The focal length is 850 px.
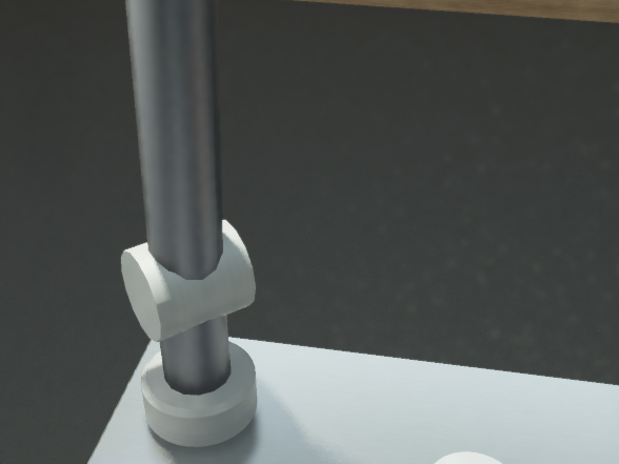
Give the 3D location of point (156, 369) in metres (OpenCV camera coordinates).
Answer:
(-0.105, 0.094, 0.580)

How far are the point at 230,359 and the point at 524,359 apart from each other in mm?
1125

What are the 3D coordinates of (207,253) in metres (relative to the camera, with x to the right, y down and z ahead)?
(-0.060, 0.012, 0.498)

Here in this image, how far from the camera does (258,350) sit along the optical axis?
0.646 m

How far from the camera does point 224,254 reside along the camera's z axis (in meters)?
0.516

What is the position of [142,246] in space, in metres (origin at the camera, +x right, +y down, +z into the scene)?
(-0.102, 0.009, 0.517)

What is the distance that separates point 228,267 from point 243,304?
3.1 cm

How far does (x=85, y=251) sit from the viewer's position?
1880 mm

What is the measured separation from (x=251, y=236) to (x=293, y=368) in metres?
1.304

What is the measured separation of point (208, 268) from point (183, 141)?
0.312 feet

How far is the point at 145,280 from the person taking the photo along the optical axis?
1.631 feet

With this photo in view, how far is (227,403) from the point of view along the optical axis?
556mm

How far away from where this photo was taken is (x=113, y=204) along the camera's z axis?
6.694 ft

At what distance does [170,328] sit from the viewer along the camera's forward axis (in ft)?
1.667

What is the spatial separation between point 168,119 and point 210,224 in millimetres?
77

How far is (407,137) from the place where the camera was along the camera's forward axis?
7.570ft

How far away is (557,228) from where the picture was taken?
1.939 m
